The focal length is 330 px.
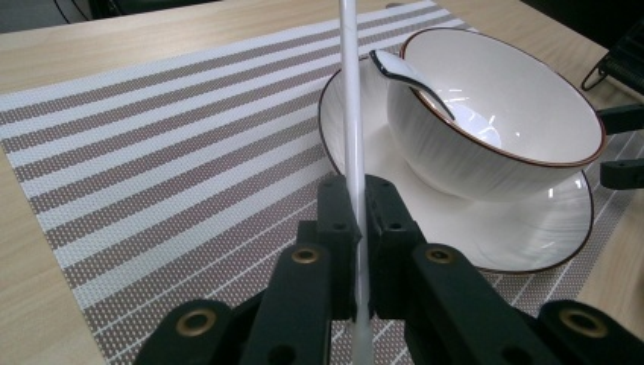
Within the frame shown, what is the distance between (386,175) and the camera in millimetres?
218

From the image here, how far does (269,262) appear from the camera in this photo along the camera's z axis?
0.554ft

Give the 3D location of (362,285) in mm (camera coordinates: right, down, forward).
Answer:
(11, 27, 88)

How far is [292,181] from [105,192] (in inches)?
3.97

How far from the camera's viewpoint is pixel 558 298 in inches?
7.58

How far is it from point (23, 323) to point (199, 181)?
0.095m

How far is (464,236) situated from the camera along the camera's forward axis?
196 mm

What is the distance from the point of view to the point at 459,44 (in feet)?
0.697

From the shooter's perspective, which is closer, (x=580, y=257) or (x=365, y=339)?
(x=365, y=339)

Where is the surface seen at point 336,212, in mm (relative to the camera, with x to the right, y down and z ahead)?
(4, 8, 86)

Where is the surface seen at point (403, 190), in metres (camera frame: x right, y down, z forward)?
(0.052, 0.005, 0.210)

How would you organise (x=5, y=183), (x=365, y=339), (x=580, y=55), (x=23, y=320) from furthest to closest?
1. (x=580, y=55)
2. (x=5, y=183)
3. (x=23, y=320)
4. (x=365, y=339)

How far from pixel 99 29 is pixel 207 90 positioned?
105mm

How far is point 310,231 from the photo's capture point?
87mm

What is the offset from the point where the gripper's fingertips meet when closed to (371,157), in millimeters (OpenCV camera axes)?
(24, -25, 113)

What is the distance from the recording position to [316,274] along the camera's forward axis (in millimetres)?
65

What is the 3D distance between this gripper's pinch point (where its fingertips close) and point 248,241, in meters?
0.081

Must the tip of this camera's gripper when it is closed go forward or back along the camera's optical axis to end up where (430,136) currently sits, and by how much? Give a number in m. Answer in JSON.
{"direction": "forward", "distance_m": 0.045}

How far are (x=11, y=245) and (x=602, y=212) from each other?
1.199ft

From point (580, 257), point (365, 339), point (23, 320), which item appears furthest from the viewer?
point (580, 257)

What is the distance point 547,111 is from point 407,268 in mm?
191

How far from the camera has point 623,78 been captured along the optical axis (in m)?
0.339

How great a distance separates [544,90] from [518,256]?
0.353 ft

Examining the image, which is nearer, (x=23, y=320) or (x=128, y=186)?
(x=23, y=320)

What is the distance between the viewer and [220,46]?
27.1 cm

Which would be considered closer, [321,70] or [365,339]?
[365,339]

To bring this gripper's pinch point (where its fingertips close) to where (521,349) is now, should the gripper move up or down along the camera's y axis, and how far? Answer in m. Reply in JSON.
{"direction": "down", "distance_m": 0.017}
